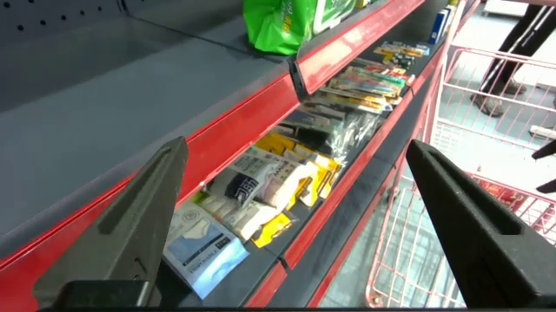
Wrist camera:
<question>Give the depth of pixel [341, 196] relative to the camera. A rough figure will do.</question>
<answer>About 74 cm from the camera.</answer>
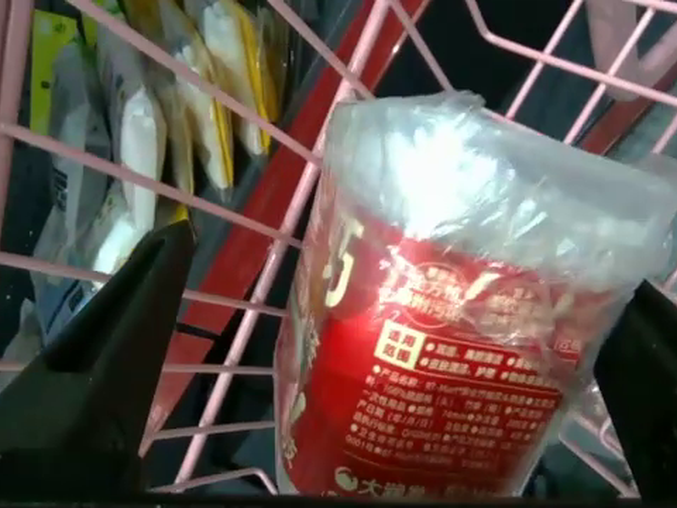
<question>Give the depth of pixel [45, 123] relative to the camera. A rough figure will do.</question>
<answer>About 51 cm from the camera.</answer>
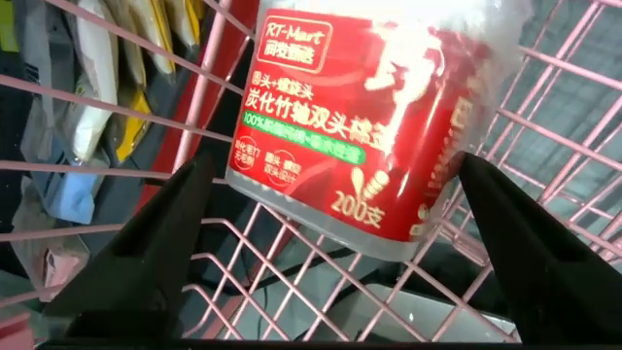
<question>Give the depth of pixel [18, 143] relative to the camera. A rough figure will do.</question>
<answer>About 56 cm from the camera.</answer>
